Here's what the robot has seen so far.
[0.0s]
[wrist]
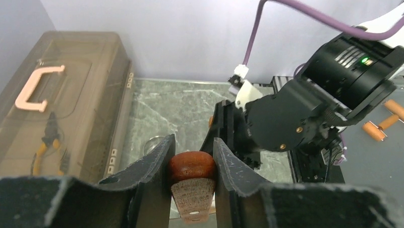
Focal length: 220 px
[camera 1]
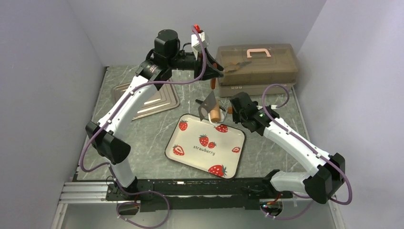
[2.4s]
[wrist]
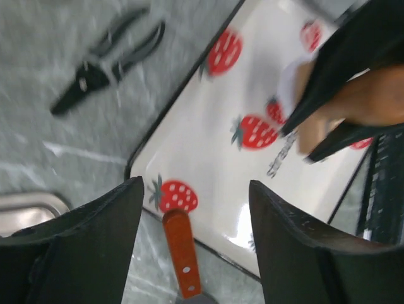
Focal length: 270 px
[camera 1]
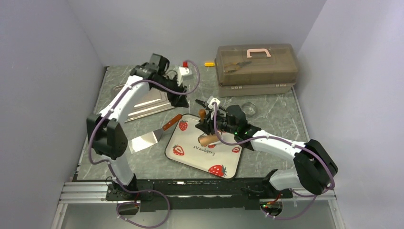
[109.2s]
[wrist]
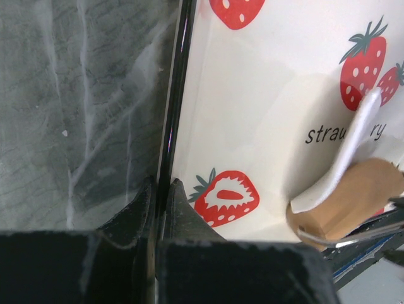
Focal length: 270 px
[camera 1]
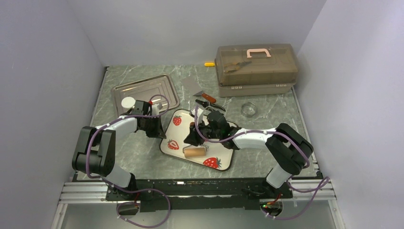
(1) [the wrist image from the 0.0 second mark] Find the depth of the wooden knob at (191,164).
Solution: 10.6 cm
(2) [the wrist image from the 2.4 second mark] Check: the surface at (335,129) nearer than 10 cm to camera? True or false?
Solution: false
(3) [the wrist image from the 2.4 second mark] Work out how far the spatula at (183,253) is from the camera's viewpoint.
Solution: 26.4 cm
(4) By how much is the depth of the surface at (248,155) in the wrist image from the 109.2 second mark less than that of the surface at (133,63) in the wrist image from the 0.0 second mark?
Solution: 58.2 cm
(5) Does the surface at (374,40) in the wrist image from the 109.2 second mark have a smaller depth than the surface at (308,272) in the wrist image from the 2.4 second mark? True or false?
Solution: false
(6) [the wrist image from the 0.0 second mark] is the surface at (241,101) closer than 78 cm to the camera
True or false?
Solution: true
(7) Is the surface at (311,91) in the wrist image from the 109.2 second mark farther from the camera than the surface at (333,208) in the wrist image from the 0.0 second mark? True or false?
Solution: true
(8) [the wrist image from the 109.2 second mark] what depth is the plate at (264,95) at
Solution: 16.5 cm
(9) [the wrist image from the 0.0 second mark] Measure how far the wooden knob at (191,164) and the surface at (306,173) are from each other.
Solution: 55.3 cm
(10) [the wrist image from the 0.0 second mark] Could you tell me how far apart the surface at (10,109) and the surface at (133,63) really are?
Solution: 41.0 cm
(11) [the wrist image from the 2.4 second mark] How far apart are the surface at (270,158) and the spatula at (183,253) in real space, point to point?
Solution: 17.4 cm
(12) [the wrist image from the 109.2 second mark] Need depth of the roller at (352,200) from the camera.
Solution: 22.2 cm
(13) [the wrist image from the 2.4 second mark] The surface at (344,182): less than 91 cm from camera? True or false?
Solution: true
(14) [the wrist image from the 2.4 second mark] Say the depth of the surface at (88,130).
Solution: 32.8 cm
